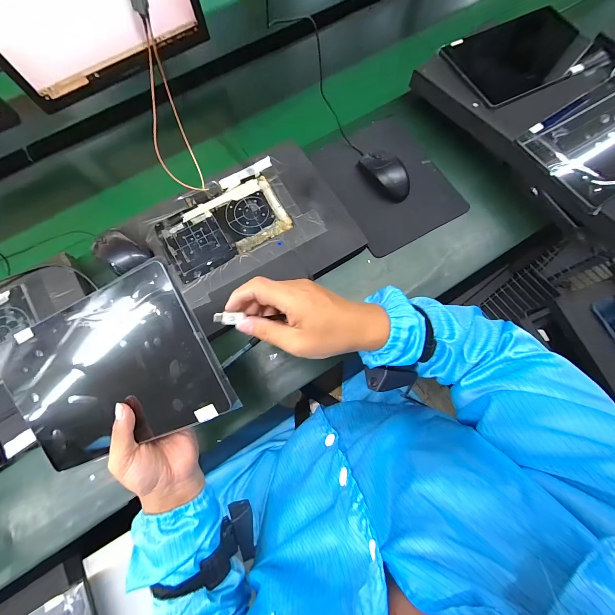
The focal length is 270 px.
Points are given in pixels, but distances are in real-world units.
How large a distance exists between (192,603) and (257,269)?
0.420 metres

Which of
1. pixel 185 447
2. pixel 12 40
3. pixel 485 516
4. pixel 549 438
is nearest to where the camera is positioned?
pixel 485 516

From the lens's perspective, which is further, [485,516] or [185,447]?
[185,447]

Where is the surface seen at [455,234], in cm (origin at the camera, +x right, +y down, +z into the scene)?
(26.9, -13.2, 49.8)

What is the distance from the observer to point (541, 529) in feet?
0.625

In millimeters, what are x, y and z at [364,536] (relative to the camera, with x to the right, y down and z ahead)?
(52, 207, 248)

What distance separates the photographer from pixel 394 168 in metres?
0.503

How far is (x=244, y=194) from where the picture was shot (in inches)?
19.21

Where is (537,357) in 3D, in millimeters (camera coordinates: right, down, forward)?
(266, 57, 316)

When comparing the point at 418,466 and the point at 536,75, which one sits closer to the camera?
the point at 418,466

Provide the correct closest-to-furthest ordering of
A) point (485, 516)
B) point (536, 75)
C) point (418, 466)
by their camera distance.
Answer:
point (485, 516), point (418, 466), point (536, 75)

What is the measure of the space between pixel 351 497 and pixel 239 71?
2.943ft

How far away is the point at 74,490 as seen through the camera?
391 millimetres

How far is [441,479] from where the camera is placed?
0.263 meters

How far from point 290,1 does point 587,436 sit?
120.4 cm

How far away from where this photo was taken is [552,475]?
216 millimetres

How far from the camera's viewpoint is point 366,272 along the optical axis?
489mm

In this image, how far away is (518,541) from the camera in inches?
7.77

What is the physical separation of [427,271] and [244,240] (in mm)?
325

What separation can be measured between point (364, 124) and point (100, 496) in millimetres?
814

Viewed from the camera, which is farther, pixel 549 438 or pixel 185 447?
pixel 185 447

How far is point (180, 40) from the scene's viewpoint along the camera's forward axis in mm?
555

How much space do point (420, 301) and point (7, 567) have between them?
66.6 cm
